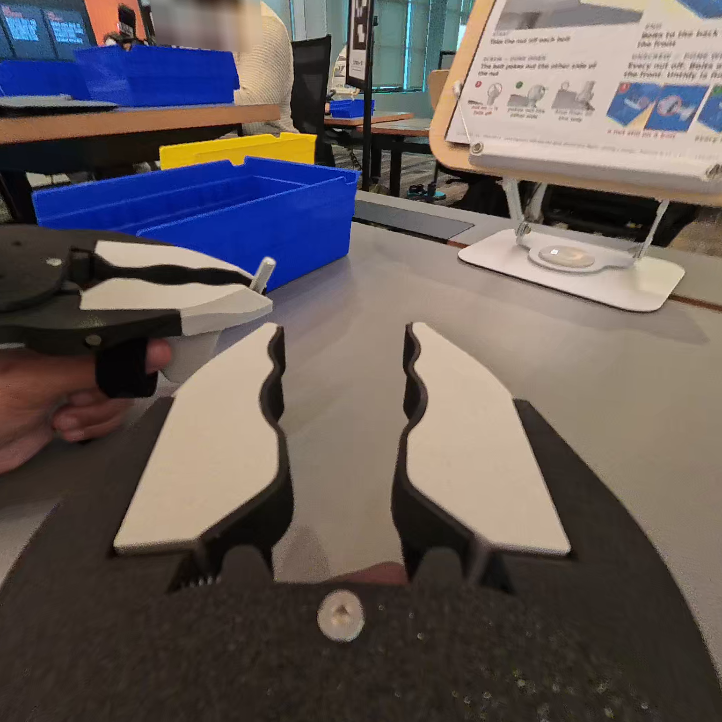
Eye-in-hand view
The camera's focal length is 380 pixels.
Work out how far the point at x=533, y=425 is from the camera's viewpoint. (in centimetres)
Somewhere near 8.7 cm.

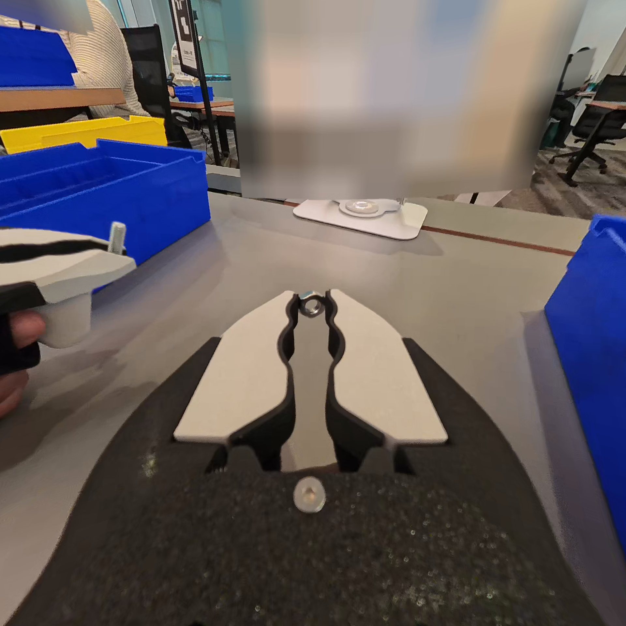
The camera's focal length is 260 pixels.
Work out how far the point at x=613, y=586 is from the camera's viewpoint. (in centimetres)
Somewhere near 13.6 cm.

